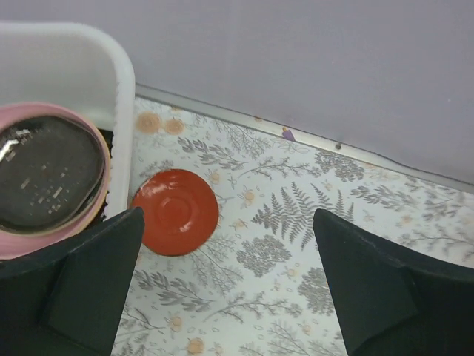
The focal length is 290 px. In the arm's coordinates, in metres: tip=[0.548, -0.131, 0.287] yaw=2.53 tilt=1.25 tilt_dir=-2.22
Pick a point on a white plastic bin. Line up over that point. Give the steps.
White plastic bin: pixel (69, 66)
Spot straight below the gripper: (208, 264)
Offset right in the image ≈ -0.186 m
Offset up in the image ≈ 0.225 m
Image right, in the arm's axes = (cos(yaw), sin(yaw)) = (cos(2.53), sin(2.53)) = (-0.819, 0.574)
Image up, in the arm's axes = (-sin(yaw), cos(yaw)) = (-0.574, -0.819)
Move = offset right × image right + offset up × image up = -0.186 × (-0.819, 0.574) + 0.225 × (-0.574, -0.819) = (0.023, -0.291) m
Target = tip + move = (0.548, -0.131) + (0.023, -0.291) = (0.571, -0.422) m
Distance to move = √(0.023² + (-0.291)²) = 0.292 m
Already lined up (within 0.02 m)? 0.292 ≥ 0.02, so no
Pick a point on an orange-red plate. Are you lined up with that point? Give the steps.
Orange-red plate: pixel (178, 202)
Spot straight below the gripper: (208, 264)
Offset right in the image ≈ -0.045 m
Offset up in the image ≈ 0.082 m
Image right, in the arm's axes = (cos(yaw), sin(yaw)) = (cos(2.53), sin(2.53)) = (-0.819, 0.574)
Image up, in the arm's axes = (-sin(yaw), cos(yaw)) = (-0.574, -0.819)
Move = offset right × image right + offset up × image up = -0.045 × (-0.819, 0.574) + 0.082 × (-0.574, -0.819) = (-0.010, -0.093) m
Target = tip + move = (0.548, -0.131) + (-0.010, -0.093) = (0.538, -0.224) m
Distance to move = √((-0.010)² + (-0.093)²) = 0.094 m
Lined up (within 0.02 m)? 0.094 ≥ 0.02, so no
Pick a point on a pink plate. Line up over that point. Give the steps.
Pink plate: pixel (15, 246)
Spot straight below the gripper: (208, 264)
Offset right in the image ≈ -0.220 m
Offset up in the image ≈ 0.008 m
Image right, in the arm's axes = (cos(yaw), sin(yaw)) = (cos(2.53), sin(2.53)) = (-0.819, 0.574)
Image up, in the arm's axes = (-sin(yaw), cos(yaw)) = (-0.574, -0.819)
Move = offset right × image right + offset up × image up = -0.220 × (-0.819, 0.574) + 0.008 × (-0.574, -0.819) = (0.176, -0.133) m
Target = tip + move = (0.548, -0.131) + (0.176, -0.133) = (0.724, -0.264) m
Distance to move = √(0.176² + (-0.133)²) = 0.221 m
Already lined up (within 0.02 m)? 0.221 ≥ 0.02, so no
